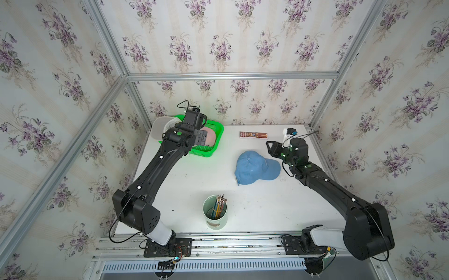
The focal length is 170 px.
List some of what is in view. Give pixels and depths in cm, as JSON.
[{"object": "aluminium mounting rail", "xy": [234, 246], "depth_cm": 75.8}, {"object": "coloured pencils bundle", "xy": [221, 200], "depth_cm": 69.9}, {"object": "green pencil cup", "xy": [217, 224], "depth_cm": 72.5}]
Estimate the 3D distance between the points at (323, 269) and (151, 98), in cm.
125.0
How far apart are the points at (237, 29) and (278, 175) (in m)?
0.78
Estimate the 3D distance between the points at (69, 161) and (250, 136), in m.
0.91
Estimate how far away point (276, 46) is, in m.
0.88
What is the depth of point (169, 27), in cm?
80.1
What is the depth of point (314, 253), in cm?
72.6
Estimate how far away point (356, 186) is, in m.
0.90
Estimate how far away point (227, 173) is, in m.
0.98
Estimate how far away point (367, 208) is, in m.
0.45
